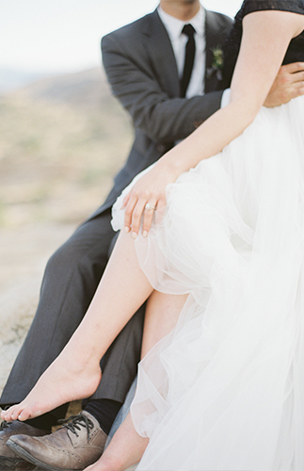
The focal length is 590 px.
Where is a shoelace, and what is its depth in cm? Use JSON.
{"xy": [77, 424], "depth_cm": 141.6}
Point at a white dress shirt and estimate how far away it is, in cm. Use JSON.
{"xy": [181, 47], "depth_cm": 194.0}
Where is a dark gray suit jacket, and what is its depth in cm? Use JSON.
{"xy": [155, 89], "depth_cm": 188.3}
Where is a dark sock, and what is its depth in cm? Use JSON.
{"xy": [104, 412], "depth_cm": 145.7}
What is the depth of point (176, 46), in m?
1.935
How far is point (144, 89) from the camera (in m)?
1.880
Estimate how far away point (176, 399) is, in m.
1.311
